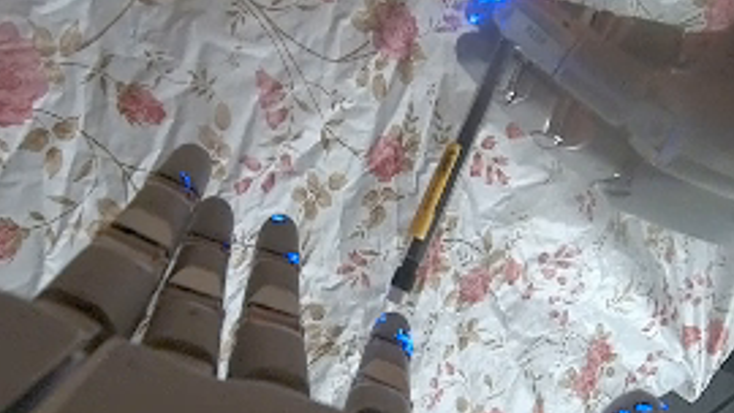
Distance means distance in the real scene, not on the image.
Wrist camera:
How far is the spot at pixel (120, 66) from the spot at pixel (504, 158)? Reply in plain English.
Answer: Estimated: 0.45 m.
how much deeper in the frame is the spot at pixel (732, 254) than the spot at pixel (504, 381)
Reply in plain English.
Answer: Roughly 0.25 m farther from the camera.
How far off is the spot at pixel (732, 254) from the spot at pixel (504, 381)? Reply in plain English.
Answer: Just about 0.54 m.
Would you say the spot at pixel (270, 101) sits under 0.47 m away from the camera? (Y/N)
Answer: N
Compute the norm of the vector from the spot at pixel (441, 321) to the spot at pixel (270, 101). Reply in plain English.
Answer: Around 0.34 m.
